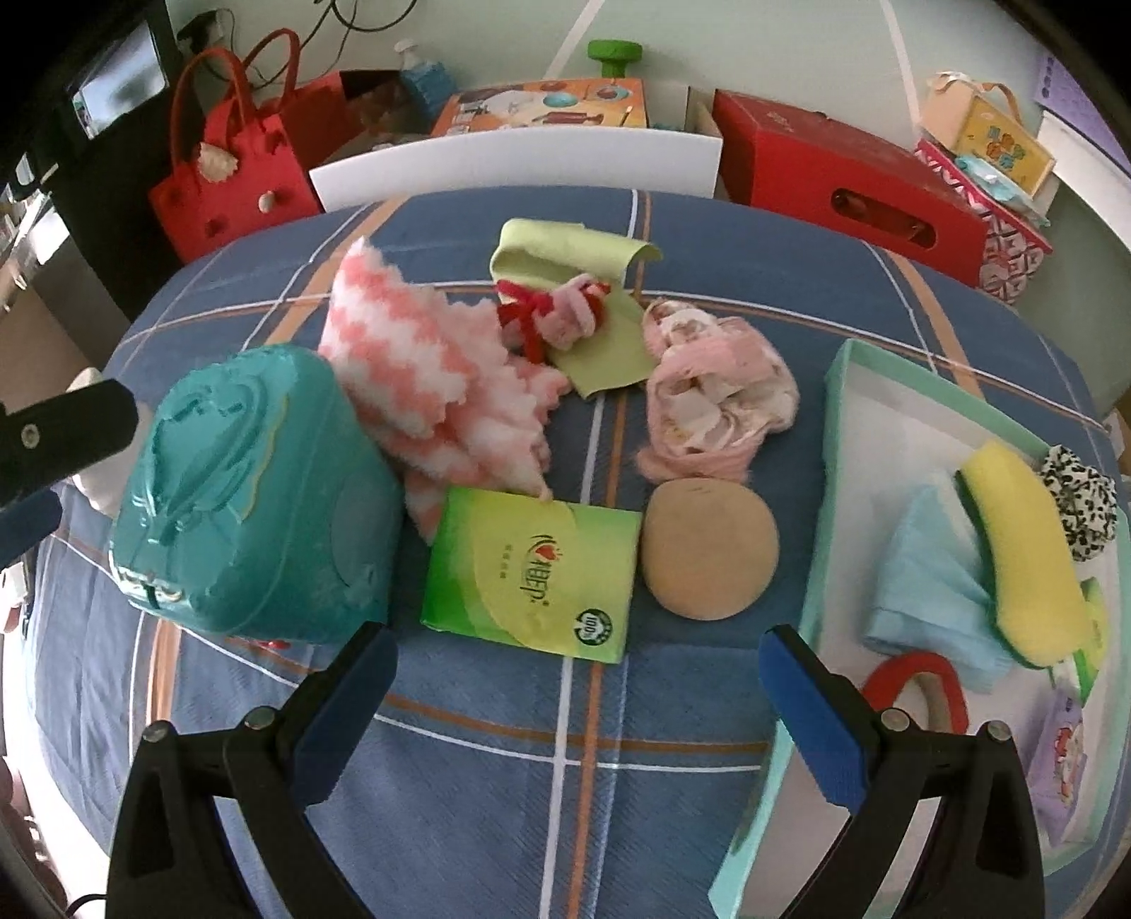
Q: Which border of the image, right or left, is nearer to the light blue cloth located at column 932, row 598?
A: right
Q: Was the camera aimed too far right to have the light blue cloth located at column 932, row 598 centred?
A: no
